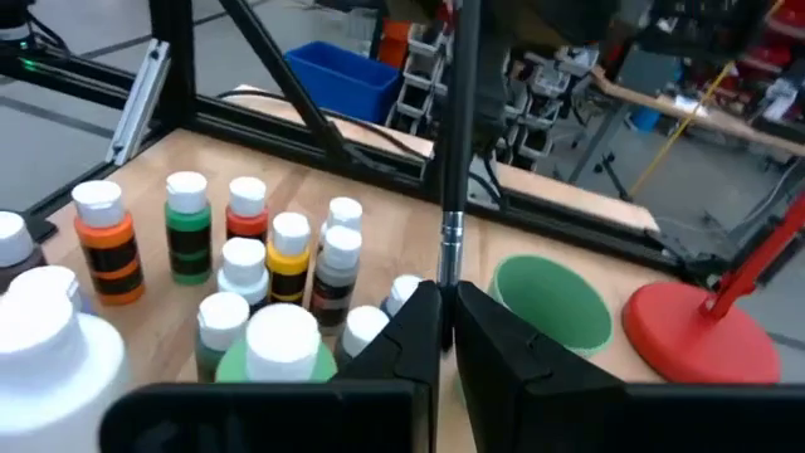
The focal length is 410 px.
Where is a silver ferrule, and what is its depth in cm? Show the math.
Location: (450, 218)
Endpoints: (448, 286), (454, 211)
Span in the image = sqrt((454 - 448)^2 + (286 - 211)^2) = 75 px
True span: about 1.9 cm
Depth = focal length * true span / span in the image = 410 * 1.9 / 75 = 10.4 cm
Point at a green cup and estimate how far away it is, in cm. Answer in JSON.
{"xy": [544, 291], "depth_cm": 31.2}
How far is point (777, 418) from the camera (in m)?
0.035
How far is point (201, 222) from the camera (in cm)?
31.4
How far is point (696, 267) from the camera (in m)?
0.545
